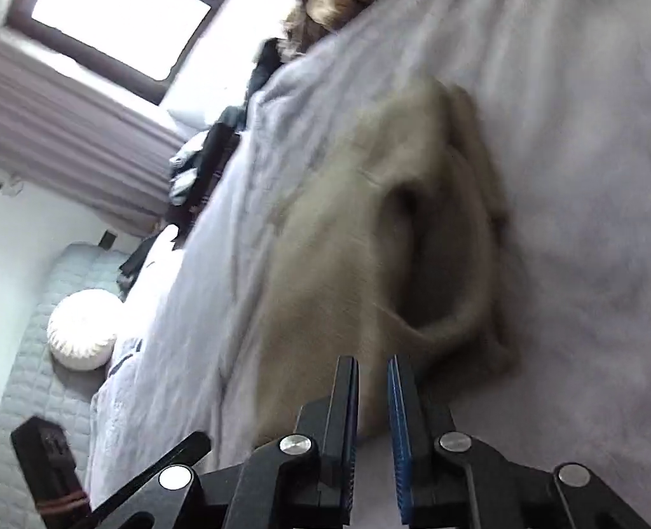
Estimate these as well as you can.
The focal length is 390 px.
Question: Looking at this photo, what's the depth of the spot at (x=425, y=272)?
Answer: 19.7 centimeters.

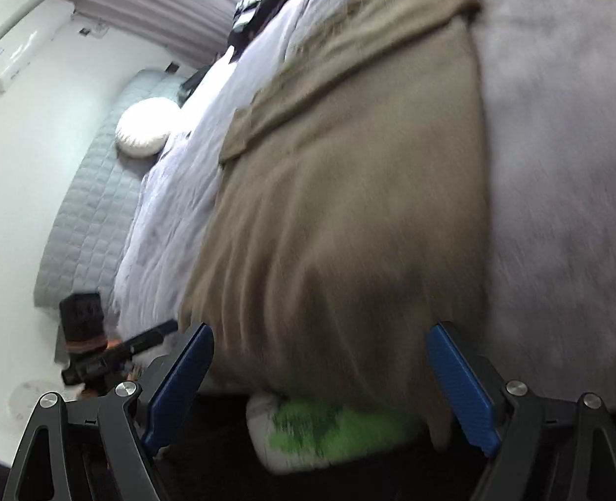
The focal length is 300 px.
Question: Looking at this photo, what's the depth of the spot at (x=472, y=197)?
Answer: 11.3 centimeters.

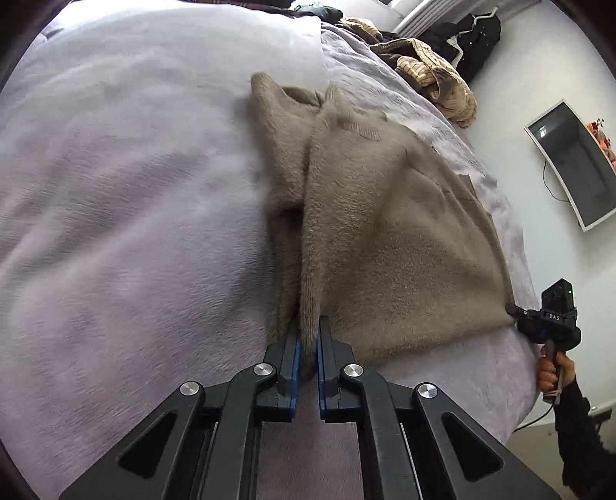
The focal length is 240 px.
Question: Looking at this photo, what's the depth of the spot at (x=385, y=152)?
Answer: 20.5 centimeters.

